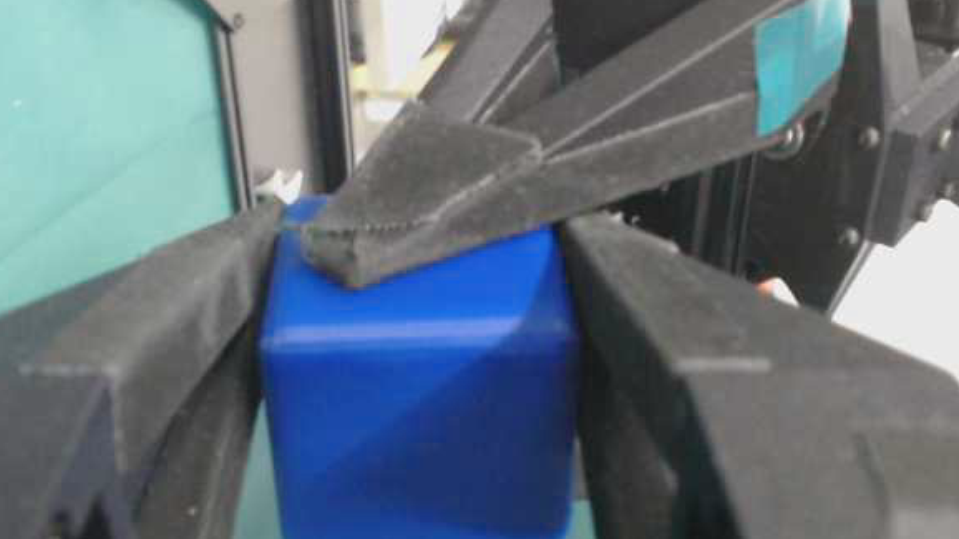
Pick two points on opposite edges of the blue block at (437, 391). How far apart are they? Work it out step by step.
Actual size: about 3.6 cm
Endpoints: (265, 394), (576, 390)
Size in the image = sqrt((576 - 265)^2 + (394 - 390)^2) = 311 px
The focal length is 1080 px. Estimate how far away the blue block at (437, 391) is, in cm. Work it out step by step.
Depth = focal length * actual size / size in the image = 1080 * 3.6 / 311 = 12.5 cm
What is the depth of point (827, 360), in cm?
9.4
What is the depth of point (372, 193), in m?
0.138
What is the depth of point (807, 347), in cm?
9.7
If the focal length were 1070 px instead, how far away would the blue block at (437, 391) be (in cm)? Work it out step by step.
Depth = focal length * actual size / size in the image = 1070 * 3.6 / 311 = 12.4 cm
